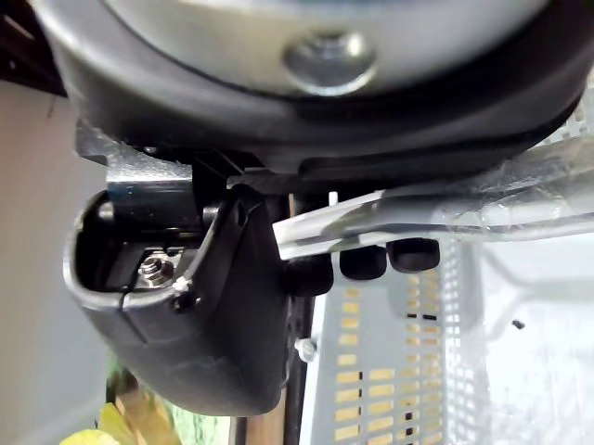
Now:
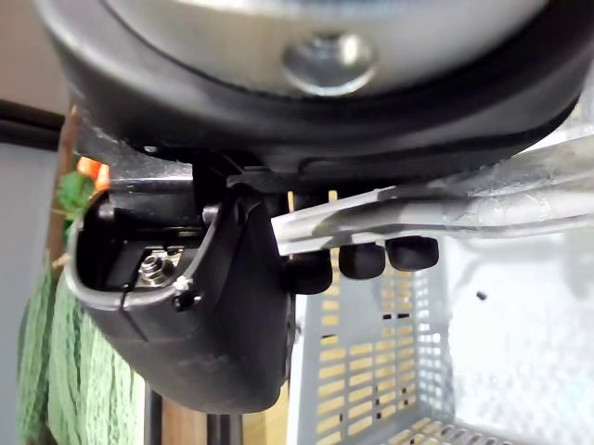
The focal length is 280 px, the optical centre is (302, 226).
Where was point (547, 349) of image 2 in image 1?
out of view
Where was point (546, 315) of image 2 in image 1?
out of view
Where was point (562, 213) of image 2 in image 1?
moved
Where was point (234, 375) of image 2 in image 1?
on the gripper
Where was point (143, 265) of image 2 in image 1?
on the gripper
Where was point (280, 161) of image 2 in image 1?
on the gripper
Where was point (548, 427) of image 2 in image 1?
out of view
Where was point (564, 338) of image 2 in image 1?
out of view
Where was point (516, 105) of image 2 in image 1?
on the gripper
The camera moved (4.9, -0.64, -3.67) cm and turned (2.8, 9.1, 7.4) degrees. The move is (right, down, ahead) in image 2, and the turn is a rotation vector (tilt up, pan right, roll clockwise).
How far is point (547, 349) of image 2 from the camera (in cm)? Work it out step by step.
Same point in image 1: out of view, so can't triangulate
Estimated depth: about 24.7 cm
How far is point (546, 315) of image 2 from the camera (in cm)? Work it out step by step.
Same point in image 1: out of view, so can't triangulate
Estimated depth: about 24.8 cm
